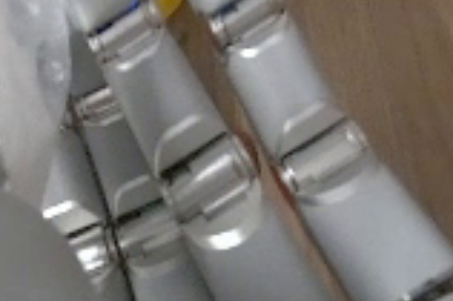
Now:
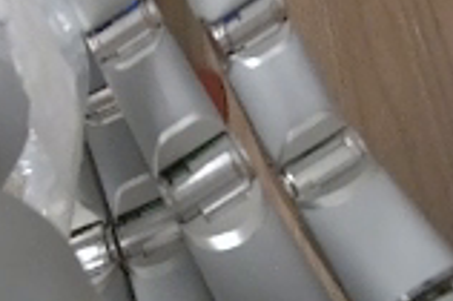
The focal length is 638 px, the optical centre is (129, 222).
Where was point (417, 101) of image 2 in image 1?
out of view
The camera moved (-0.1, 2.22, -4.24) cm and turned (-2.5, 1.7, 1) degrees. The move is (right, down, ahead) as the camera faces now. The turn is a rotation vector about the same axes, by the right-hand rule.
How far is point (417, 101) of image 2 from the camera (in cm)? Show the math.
Same point in image 1: out of view, so can't triangulate
Depth: about 24.1 cm
